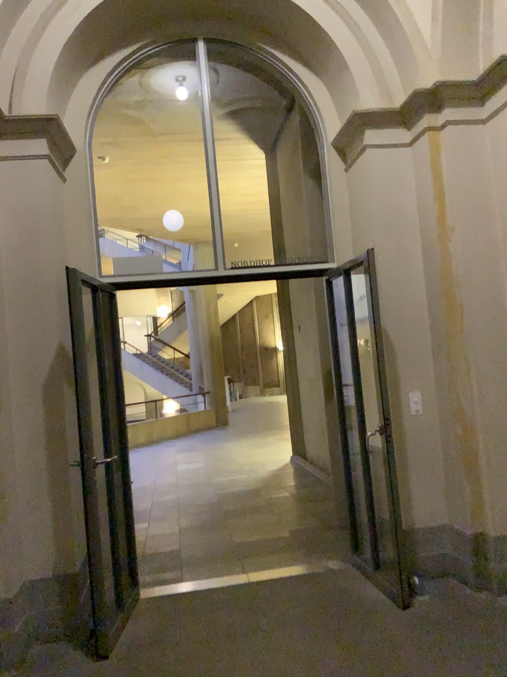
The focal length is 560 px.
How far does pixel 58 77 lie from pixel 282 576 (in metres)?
3.61

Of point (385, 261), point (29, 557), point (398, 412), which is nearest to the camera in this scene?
point (29, 557)

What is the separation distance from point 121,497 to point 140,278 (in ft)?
4.93

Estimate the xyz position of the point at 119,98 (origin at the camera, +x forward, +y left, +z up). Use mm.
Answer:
(4797, 1137, 1983)

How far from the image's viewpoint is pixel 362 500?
395cm

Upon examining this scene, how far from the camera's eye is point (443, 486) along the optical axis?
365 centimetres

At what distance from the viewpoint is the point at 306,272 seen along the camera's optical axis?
13.0ft

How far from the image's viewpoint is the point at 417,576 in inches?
144

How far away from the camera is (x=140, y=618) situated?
3.43 meters

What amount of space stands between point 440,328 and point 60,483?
2.58 metres

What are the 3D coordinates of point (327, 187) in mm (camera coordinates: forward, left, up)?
(4648, -619, 1181)

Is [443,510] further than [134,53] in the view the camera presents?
No

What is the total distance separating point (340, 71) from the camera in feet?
12.8

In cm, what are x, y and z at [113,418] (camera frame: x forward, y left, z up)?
(345, 85, -53)

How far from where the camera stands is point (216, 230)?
4086mm

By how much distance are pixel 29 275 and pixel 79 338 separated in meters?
0.49

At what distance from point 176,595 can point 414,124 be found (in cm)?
346

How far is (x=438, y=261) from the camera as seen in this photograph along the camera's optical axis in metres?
3.62

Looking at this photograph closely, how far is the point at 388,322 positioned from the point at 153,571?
246 cm

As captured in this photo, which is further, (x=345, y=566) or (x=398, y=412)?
(x=345, y=566)

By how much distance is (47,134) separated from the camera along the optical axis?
3.51 m

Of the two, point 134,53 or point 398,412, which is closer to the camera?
point 398,412

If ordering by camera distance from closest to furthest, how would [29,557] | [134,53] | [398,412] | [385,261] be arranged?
[29,557]
[398,412]
[385,261]
[134,53]
